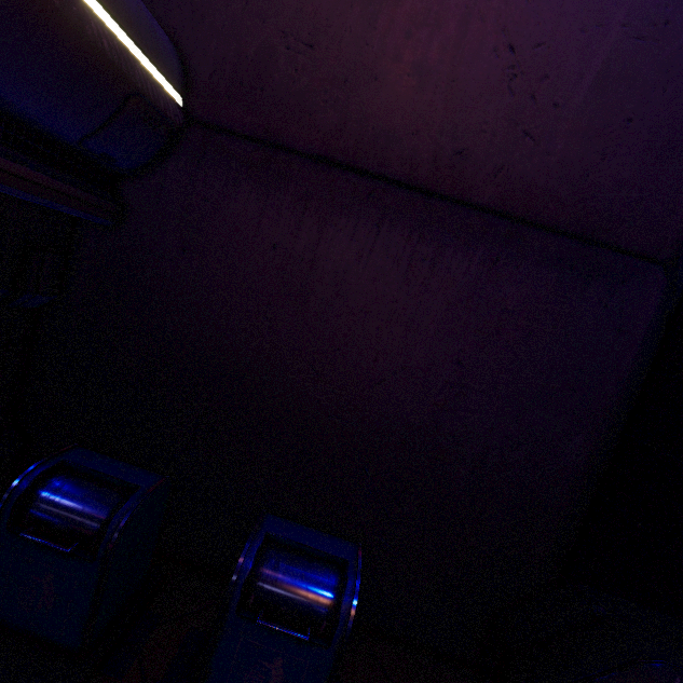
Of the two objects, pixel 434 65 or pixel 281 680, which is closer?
pixel 281 680

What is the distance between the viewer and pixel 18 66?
1.87 m

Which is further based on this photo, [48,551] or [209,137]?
[209,137]

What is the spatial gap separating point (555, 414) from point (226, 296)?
3.13m

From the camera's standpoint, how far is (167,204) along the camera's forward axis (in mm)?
3131

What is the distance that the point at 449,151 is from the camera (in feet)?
9.56

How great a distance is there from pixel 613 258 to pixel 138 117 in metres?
3.98

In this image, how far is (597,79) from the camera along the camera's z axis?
278cm

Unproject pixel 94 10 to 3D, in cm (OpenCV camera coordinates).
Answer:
(-149, -200, 208)

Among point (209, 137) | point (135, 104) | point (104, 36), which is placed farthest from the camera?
point (209, 137)

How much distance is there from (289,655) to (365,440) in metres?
1.57

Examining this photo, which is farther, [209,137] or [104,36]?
[209,137]

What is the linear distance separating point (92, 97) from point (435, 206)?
2584mm

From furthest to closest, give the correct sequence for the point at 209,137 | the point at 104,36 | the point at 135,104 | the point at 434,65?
1. the point at 209,137
2. the point at 434,65
3. the point at 135,104
4. the point at 104,36

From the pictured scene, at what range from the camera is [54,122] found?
7.46 feet

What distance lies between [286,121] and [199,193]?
39.2 inches

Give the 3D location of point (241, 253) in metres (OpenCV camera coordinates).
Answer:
(-0.91, -0.80, 3.12)

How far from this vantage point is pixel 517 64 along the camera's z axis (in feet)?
9.23

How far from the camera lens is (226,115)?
9.95 feet

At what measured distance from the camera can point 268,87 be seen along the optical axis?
2973mm

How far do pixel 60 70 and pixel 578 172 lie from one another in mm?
3704

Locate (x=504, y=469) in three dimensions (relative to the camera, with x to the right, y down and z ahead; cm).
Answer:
(147, 116, 313)

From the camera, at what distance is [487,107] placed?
286 centimetres
